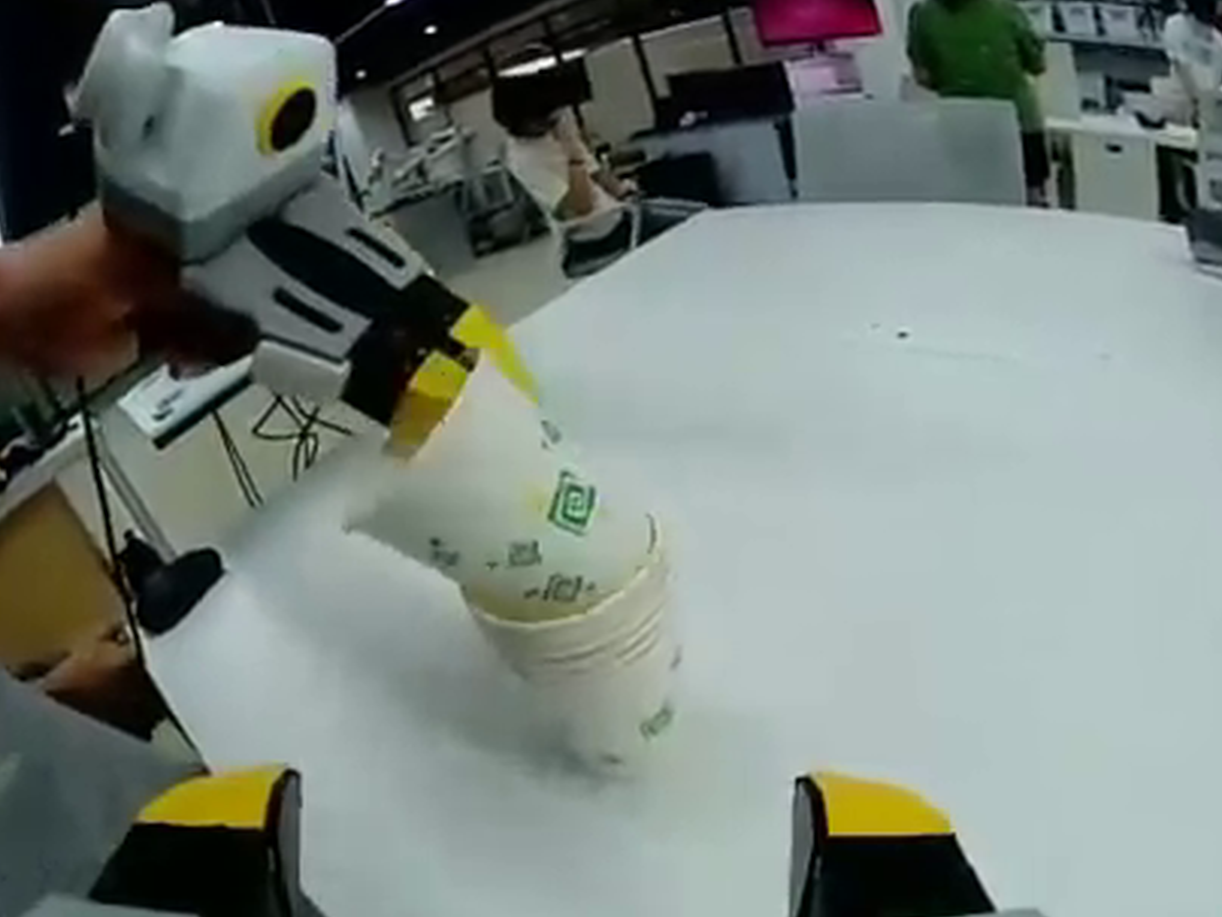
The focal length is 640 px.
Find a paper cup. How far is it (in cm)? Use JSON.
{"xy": [494, 503], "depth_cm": 18.8}
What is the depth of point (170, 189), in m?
0.154
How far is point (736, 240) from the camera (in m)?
0.954
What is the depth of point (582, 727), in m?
0.240
